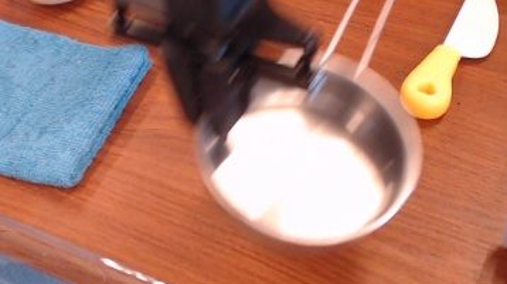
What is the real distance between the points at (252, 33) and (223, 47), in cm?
2.7
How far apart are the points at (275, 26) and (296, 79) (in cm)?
2.4
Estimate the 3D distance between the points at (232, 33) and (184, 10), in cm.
2.3
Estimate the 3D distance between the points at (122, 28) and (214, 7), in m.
0.065
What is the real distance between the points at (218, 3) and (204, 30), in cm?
1.6
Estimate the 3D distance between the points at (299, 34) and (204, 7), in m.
0.040
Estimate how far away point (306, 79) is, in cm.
35.5
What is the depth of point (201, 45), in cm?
37.4
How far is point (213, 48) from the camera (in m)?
0.372
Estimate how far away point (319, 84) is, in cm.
36.3
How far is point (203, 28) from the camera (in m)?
0.353
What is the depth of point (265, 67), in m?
0.362
